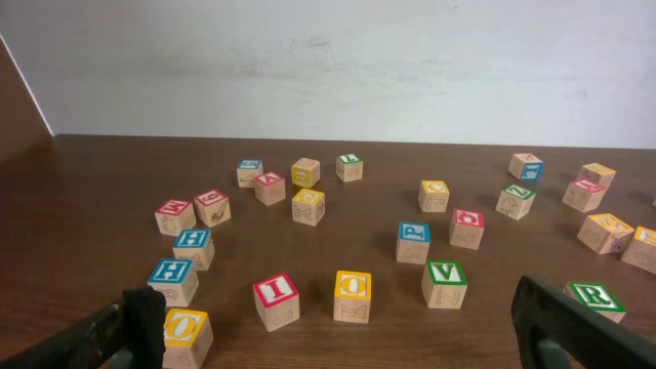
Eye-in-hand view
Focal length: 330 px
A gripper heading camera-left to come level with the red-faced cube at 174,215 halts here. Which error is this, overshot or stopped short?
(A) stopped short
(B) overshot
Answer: (A) stopped short
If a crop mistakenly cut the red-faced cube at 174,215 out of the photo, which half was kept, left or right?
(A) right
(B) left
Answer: (A) right
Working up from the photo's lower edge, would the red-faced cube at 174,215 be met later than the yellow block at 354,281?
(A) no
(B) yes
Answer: (B) yes
